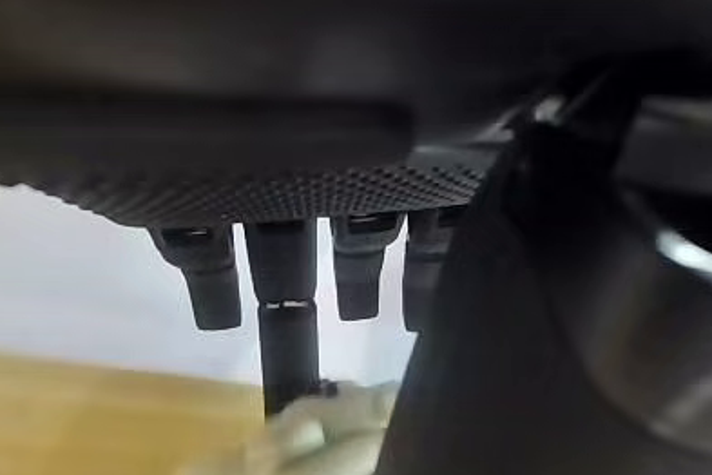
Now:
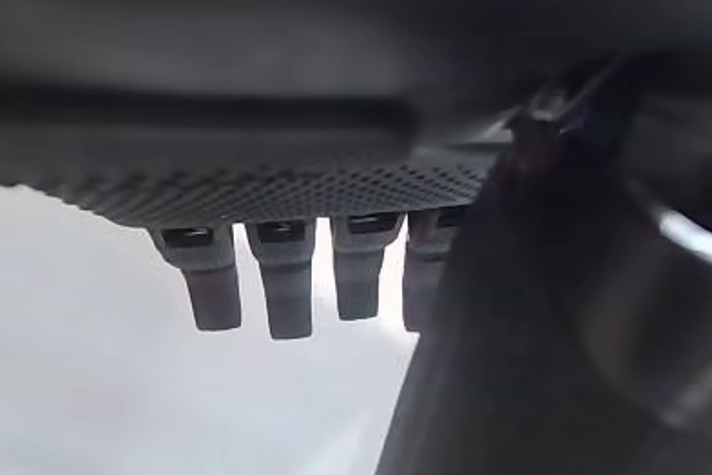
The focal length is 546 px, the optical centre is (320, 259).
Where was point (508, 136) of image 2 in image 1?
on the gripper
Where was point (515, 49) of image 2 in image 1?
on the gripper
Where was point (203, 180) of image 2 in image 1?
on the gripper
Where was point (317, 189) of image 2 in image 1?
on the gripper
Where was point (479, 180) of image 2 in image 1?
on the gripper
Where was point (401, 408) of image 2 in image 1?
on the gripper
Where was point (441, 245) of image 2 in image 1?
on the gripper
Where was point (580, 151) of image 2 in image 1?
on the gripper
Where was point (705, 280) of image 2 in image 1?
on the gripper
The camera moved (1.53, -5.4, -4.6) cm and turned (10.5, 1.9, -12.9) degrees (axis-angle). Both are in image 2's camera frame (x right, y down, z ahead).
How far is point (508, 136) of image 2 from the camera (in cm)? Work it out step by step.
Same point in image 1: it moves with the camera, so can't triangulate
Depth by eye ≈ 6.6 cm
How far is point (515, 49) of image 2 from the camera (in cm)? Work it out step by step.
Same point in image 1: it moves with the camera, so can't triangulate
Depth by eye ≈ 5.6 cm
